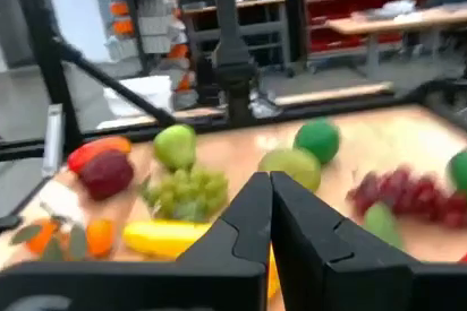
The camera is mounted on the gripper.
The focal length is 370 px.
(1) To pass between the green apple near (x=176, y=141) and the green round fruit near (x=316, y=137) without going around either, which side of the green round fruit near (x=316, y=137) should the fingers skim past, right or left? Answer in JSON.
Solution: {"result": "left"}
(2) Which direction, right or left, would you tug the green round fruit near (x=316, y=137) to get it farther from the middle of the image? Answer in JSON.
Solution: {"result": "right"}
